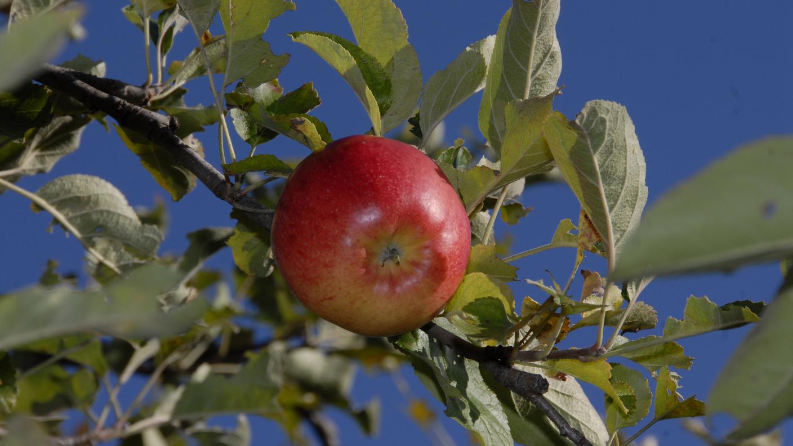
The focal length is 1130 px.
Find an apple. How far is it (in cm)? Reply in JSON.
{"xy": [371, 235], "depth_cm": 39.0}
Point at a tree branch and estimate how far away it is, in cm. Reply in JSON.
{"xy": [152, 131], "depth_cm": 44.9}
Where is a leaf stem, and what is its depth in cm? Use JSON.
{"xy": [494, 214], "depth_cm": 44.3}
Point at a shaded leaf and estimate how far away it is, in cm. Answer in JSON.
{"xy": [454, 85], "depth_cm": 43.3}
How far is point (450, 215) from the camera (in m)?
0.402
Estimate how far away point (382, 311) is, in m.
0.394
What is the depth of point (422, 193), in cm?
39.6
